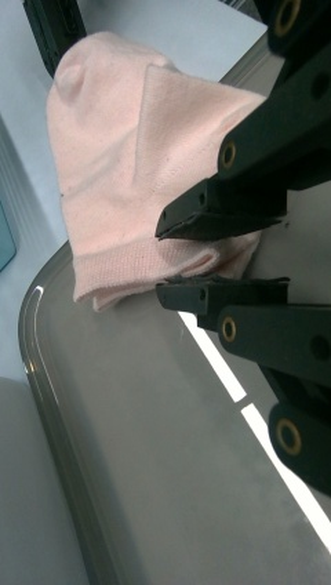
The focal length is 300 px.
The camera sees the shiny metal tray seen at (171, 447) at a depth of 0.109 m.
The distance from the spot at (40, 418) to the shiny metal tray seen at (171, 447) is 0.068 m.
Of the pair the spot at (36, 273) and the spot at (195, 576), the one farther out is the spot at (36, 273).
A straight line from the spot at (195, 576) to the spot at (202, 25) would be 0.234 m long.
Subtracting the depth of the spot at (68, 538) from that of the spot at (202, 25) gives 0.038 m.
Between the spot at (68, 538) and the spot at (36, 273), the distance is 0.126 m.
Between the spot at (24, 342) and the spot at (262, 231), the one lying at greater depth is the spot at (24, 342).
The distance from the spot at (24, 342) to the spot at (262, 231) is 0.131 m.
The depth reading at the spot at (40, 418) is 0.139 m.
